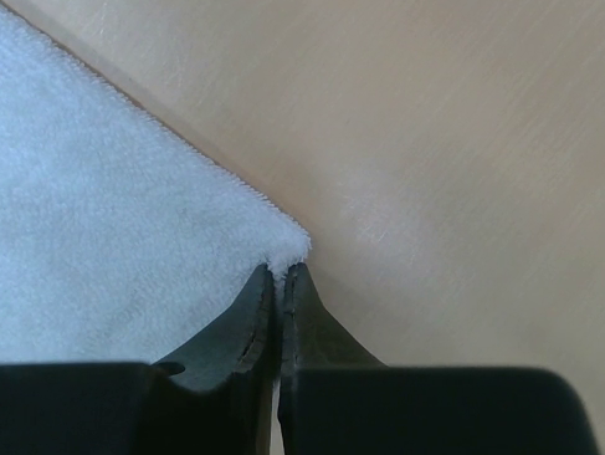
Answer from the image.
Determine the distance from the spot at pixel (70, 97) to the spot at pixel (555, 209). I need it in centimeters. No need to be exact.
15 cm

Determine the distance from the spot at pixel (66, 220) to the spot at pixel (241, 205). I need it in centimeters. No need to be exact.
5 cm

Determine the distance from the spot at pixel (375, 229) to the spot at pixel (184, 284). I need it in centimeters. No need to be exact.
6 cm

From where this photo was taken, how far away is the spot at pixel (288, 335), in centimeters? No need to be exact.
9 cm

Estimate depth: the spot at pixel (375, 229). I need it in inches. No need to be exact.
6 in

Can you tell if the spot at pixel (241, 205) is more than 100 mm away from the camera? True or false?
true

